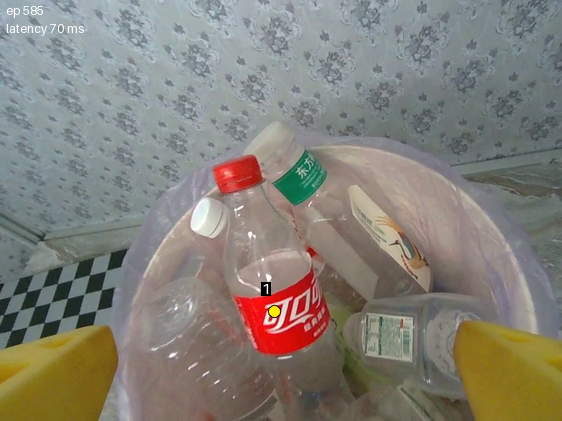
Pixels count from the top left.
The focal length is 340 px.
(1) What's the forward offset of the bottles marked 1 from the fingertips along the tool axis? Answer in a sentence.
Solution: The forward offset of the bottles marked 1 from the gripper's fingertips along the approach axis is 9.6 centimeters.
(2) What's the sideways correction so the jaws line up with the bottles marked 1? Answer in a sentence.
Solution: The left/right displacement of the bottles marked 1 relative to the tool tip is 0.6 centimeters to the left.
